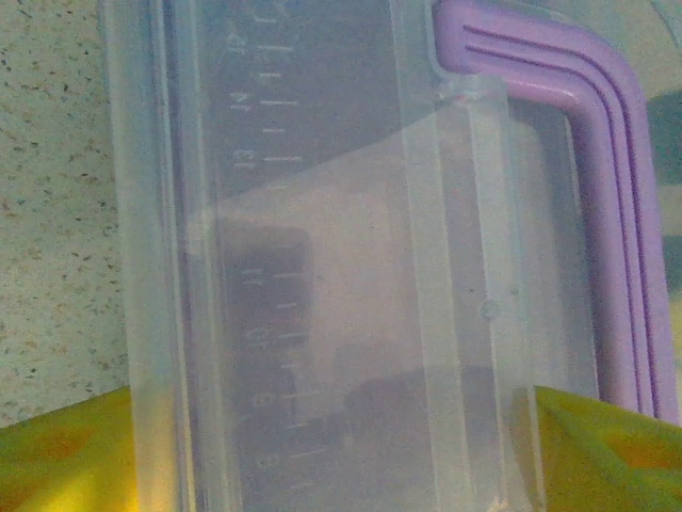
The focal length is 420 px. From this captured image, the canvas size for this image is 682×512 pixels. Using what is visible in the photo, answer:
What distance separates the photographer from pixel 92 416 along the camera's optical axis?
0.240 ft

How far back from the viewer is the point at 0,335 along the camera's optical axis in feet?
0.522

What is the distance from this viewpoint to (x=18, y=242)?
163 mm

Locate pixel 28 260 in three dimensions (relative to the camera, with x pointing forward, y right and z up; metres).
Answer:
(0.163, -0.124, -0.002)

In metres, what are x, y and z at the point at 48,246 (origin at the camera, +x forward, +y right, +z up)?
(0.166, -0.118, 0.003)

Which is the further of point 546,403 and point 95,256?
point 95,256

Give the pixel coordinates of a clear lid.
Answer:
[321,213]

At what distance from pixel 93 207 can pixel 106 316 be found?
0.149 feet

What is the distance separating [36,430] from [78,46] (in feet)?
0.542

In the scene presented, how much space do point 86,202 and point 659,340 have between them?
7.97 inches

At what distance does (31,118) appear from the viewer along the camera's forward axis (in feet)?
0.541

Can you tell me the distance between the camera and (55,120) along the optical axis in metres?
0.168

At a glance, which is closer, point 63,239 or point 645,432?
point 645,432

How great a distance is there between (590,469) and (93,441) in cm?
8.1

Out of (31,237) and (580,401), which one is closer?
(580,401)

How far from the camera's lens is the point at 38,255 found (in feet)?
0.540

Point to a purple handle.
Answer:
[607, 213]

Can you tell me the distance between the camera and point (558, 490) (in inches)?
3.02

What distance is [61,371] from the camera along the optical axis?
0.165 m
